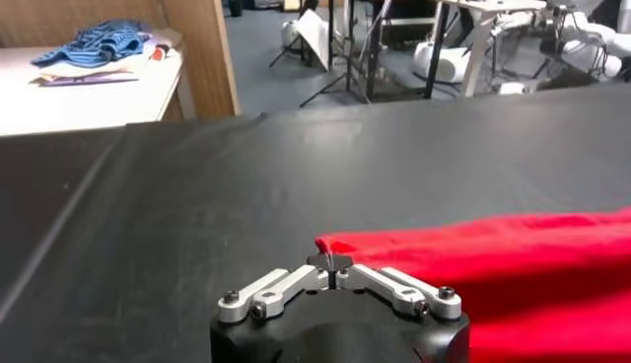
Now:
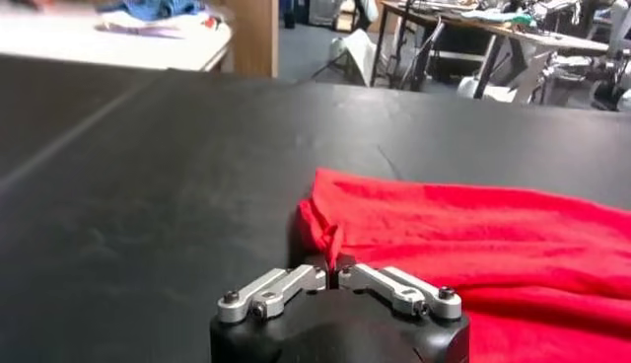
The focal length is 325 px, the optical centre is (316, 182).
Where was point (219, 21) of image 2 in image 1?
[166, 48]
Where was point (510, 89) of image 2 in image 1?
[464, 50]
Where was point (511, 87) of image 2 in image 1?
[465, 47]
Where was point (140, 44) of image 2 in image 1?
[91, 96]
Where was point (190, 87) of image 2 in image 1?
[155, 145]
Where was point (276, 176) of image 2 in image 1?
[260, 241]
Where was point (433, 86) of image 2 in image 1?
[390, 56]
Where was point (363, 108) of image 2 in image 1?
[327, 137]
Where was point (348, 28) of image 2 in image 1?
[297, 7]
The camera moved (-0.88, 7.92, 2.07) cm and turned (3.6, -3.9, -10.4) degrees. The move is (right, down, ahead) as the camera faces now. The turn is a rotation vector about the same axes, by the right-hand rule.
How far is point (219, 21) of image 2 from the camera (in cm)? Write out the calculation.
In image 1: (166, 48)
Lens distortion: small
With the camera's turn undone = (166, 48) rotated by (-3.6, 3.9, 10.4) degrees = (219, 53)
Parallax in y = 53 - 21 = 32 px
Pixels from centre = 53 - 182 = -129 px
Depth = (focal length × move down - pixels from centre × move ahead) / parallax = (325 × 7.92 - (-129) × 2.07) / 32 = (2574 - (-267.03)) / 32 = 2841.03 / 32 = 88.8 cm
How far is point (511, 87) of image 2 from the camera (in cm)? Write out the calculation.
In image 1: (465, 47)
Lens distortion: small
With the camera's turn undone = (465, 47) rotated by (-3.6, 3.9, 10.4) degrees = (510, 97)
Parallax in y = 97 - 87 = 10 px
Pixels from centre = 97 - 182 = -85 px
Depth = (focal length × move down - pixels from centre × move ahead) / parallax = (325 × 7.92 - (-85) × 2.07) / 10 = (2574 - (-175.95)) / 10 = 2749.95 / 10 = 275.0 cm
